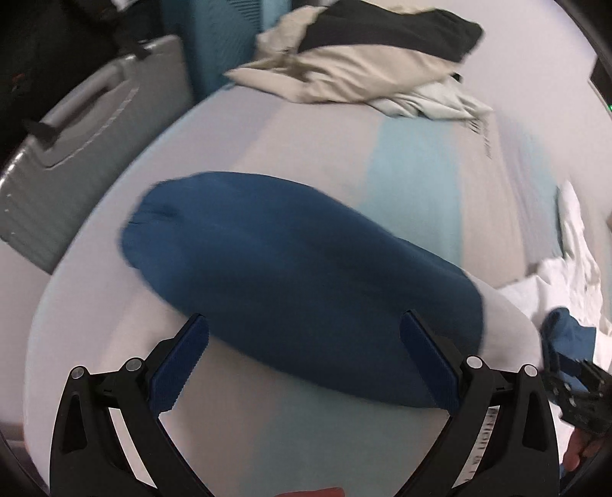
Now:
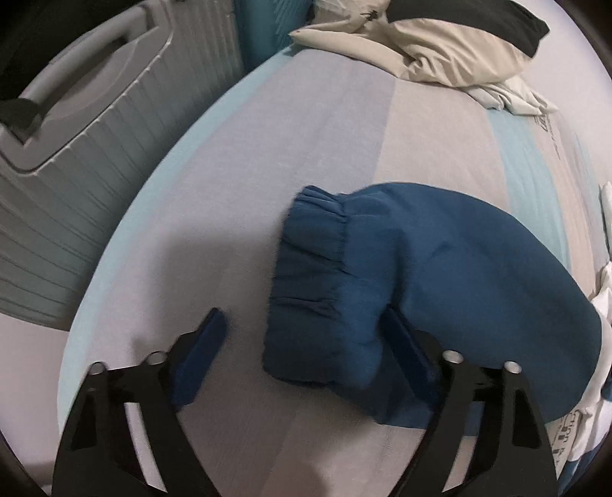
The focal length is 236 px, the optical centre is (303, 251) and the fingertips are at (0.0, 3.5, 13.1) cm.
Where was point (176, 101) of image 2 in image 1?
[140, 129]
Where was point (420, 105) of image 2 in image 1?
[298, 122]
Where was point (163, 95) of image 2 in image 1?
[131, 125]
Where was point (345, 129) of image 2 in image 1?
[222, 147]
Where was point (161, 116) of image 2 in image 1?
[130, 140]
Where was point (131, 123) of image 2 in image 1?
[110, 145]
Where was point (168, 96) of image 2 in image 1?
[135, 126]
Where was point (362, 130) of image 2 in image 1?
[233, 146]
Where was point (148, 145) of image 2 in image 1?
[118, 160]
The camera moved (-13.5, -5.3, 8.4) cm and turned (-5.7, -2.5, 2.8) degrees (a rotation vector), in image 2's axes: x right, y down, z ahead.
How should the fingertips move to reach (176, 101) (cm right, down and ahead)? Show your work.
Match in image 1: (140, 129)
Lens distortion: too large to triangulate
Depth by eye: about 19.4 cm
Right of the camera: about -14.0 cm
Down from the camera: about -16.7 cm
From the fingertips = (right, down, depth) - fingertips = (-14.0, -16.7, 19.4) - (0.0, 3.5, 13.1) = (-14.0, -20.2, 6.3) cm
Between the fingers? no
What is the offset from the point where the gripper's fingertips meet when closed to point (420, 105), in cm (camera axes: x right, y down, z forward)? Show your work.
Match in image 1: (298, 122)
Lens distortion: too large to triangulate
Depth by eye: about 19.8 cm
Right of the camera: about 12.8 cm
Down from the camera: about -16.0 cm
From the fingertips = (right, down, depth) - fingertips = (12.8, -16.0, 19.8) - (0.0, 3.5, 13.1) = (12.8, -19.5, 6.7) cm
Between the fingers? no
